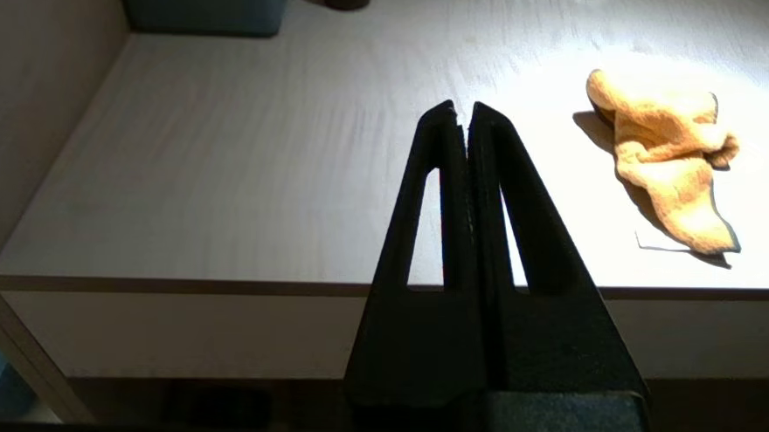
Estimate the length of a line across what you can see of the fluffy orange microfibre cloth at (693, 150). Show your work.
True size ≈ 11.6 cm
Edges: (621, 177), (734, 135)
Size in pixels = √((734 - 621)² + (177 - 135)²) = 121 px
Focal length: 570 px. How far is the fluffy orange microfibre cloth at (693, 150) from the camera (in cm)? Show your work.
Distance = focal length × true size / size in pixels = 570 × 11.6 / 121 = 54.6 cm
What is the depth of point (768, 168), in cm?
56.0
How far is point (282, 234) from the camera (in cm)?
45.5
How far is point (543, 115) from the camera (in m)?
0.589
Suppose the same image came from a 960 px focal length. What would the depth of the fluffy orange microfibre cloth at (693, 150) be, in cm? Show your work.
Distance = focal length × true size / size in pixels = 960 × 11.6 / 121 = 92.0 cm
